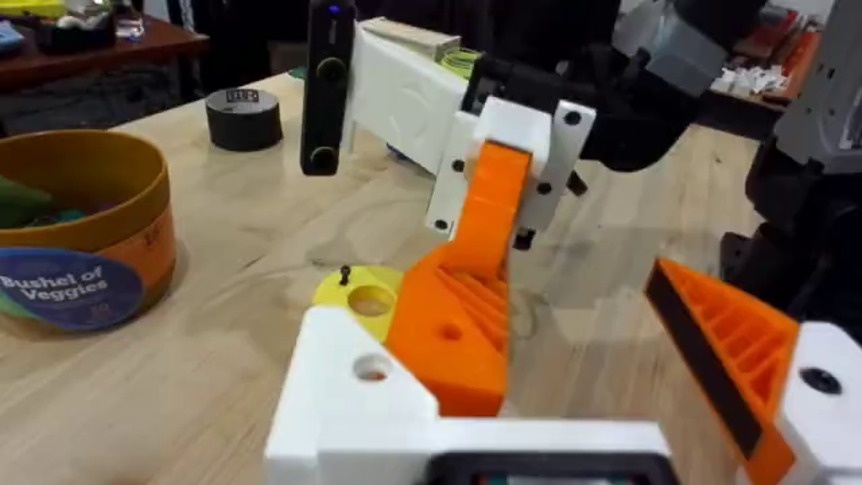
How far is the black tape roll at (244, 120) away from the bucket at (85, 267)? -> 12.2in
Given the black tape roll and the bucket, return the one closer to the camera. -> the bucket
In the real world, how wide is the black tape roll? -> 3.2in
